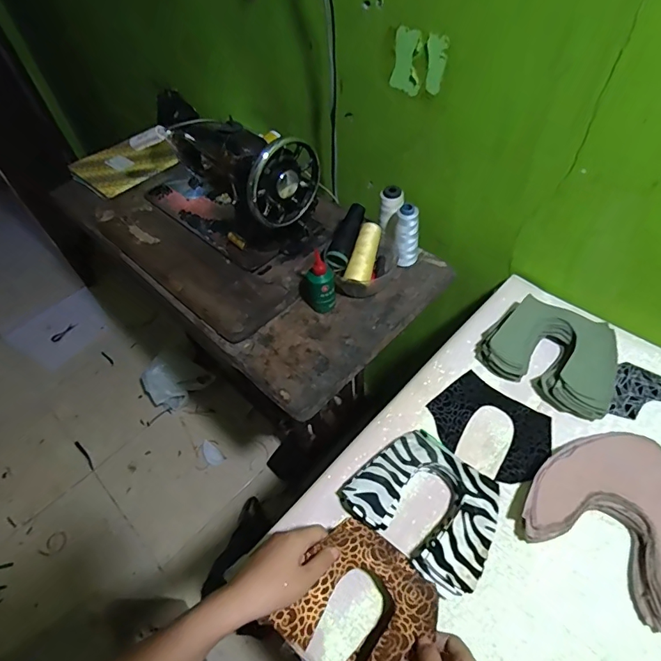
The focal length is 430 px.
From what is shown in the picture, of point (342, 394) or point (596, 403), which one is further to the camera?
point (342, 394)

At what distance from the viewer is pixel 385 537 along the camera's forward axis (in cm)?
50.7

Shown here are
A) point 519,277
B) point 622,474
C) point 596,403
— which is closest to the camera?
point 622,474

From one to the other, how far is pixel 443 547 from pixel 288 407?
0.903ft

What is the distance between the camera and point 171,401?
139.7 cm

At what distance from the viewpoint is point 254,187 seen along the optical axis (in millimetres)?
618

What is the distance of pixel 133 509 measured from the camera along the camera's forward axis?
1.236 m

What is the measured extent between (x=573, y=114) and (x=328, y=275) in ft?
1.237

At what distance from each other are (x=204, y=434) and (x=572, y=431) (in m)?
1.107

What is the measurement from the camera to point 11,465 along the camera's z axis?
135.3 centimetres

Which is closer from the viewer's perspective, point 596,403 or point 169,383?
point 596,403

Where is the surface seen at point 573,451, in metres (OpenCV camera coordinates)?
(0.289, 0.144, 0.516)

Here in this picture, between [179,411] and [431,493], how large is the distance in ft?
3.535

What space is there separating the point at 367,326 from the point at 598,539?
40.2 centimetres

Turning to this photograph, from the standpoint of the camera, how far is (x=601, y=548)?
0.481 m

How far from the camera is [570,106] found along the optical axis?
51.7 centimetres

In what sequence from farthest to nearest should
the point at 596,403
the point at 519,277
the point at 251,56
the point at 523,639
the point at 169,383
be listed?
the point at 169,383
the point at 251,56
the point at 519,277
the point at 596,403
the point at 523,639

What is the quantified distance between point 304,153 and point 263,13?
1.099 ft

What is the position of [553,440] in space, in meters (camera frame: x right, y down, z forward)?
(0.286, 0.141, 0.557)

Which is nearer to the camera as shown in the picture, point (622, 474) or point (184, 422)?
point (622, 474)

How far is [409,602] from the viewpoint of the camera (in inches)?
17.18

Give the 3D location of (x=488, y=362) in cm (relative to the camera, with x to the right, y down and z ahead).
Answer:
(22.1, 4.4, 60.9)

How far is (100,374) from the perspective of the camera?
153.7cm
